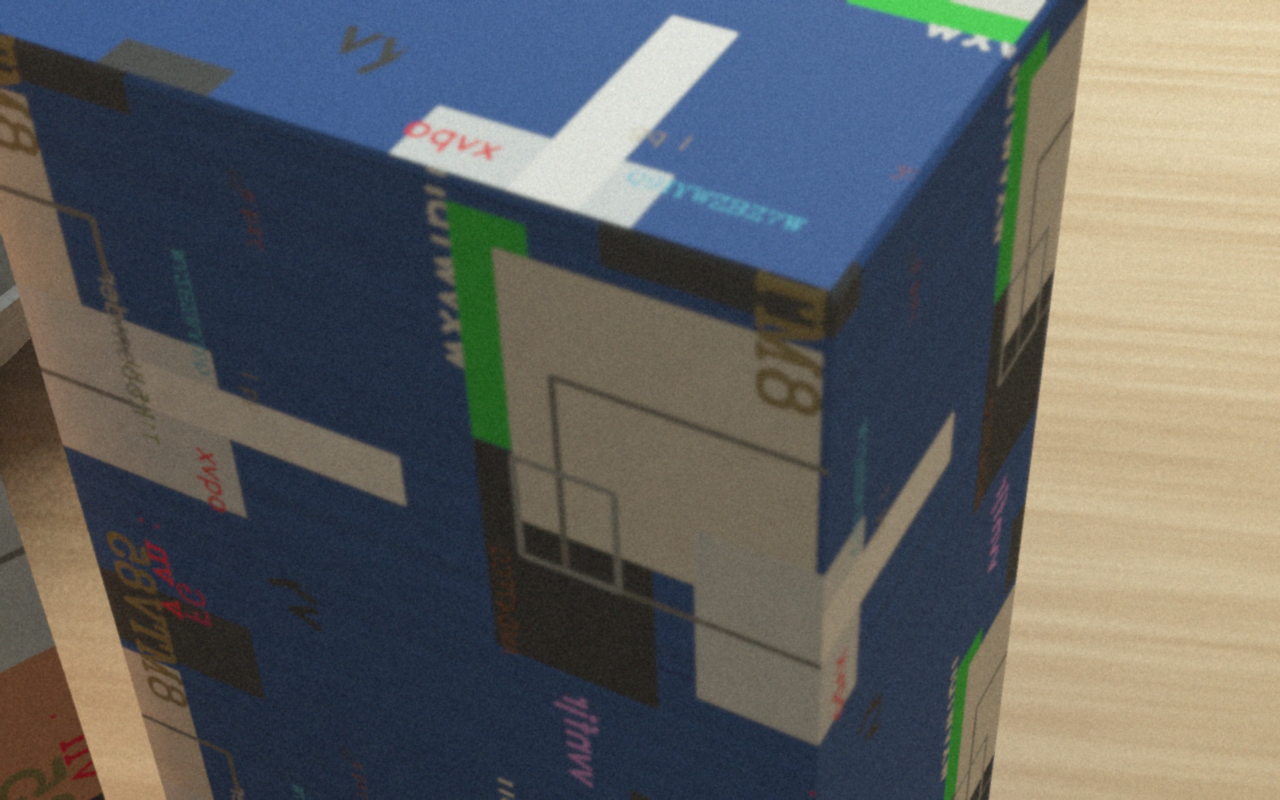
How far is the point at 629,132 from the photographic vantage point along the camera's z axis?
0.208 metres

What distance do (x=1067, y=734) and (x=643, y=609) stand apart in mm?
145

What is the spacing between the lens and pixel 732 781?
0.243 metres

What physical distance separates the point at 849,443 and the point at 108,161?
0.085 meters

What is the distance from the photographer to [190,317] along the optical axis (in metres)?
0.239

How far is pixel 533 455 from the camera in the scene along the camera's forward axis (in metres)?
0.224

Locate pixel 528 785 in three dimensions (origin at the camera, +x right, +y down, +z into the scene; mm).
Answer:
(-14, 47, 265)

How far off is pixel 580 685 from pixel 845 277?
0.074 m

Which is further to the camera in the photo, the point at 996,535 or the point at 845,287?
the point at 996,535

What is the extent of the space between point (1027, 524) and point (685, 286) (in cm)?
20.6

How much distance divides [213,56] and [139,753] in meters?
0.170

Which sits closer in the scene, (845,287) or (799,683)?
(845,287)

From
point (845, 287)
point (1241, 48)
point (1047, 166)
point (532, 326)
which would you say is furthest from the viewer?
point (1241, 48)

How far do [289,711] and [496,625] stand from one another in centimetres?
4.9

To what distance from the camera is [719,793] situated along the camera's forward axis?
24.5cm

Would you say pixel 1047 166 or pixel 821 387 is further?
pixel 1047 166

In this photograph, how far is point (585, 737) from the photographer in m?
0.252

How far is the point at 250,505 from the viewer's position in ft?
0.842

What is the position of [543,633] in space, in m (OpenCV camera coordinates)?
(-0.011, 0.026, 0.243)

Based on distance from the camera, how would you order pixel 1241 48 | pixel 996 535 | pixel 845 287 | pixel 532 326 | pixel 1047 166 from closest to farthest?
pixel 845 287 < pixel 532 326 < pixel 1047 166 < pixel 996 535 < pixel 1241 48

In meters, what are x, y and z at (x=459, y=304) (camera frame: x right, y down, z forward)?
(-0.018, -0.010, 0.215)

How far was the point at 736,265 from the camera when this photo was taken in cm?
19.3

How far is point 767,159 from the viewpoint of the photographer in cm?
20.4
